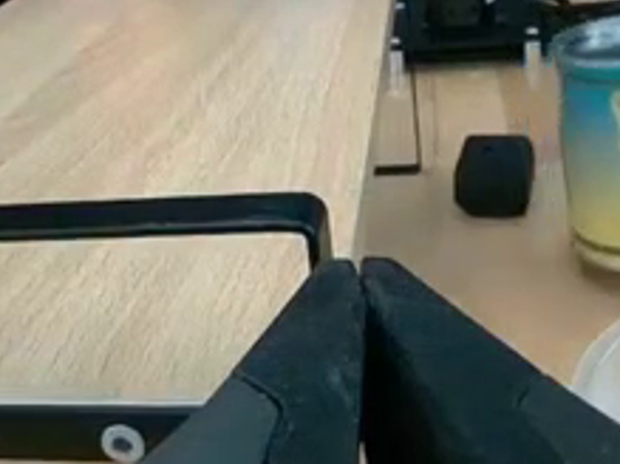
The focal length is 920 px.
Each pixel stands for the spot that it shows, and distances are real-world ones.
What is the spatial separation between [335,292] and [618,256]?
0.356 metres

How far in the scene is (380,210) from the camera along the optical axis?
0.532 meters

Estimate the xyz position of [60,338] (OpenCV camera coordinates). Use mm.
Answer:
(-46, 19, 170)

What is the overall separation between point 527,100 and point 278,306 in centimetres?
51.8

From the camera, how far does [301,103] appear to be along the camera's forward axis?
27.5 cm

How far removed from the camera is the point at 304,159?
236 millimetres

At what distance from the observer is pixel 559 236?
1.583ft

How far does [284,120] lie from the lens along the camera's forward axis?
26.2 centimetres

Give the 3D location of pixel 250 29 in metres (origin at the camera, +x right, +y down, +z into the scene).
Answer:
(-0.024, -0.079, 0.353)

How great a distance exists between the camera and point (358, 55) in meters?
0.309

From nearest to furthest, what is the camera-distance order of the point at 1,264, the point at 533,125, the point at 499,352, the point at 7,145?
the point at 499,352 → the point at 1,264 → the point at 7,145 → the point at 533,125

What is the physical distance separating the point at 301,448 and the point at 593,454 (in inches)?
0.77

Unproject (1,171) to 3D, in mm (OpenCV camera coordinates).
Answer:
(-86, -17, 250)

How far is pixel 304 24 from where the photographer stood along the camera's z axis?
35.3 centimetres

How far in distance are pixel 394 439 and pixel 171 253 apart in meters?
0.114

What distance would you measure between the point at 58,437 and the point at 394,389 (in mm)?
89

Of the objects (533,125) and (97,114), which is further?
(533,125)

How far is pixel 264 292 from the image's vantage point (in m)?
0.176

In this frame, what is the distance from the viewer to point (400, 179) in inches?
22.18

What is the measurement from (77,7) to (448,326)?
37.5 centimetres

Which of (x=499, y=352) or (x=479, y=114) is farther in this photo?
(x=479, y=114)

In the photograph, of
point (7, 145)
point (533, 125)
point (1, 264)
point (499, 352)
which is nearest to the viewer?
point (499, 352)
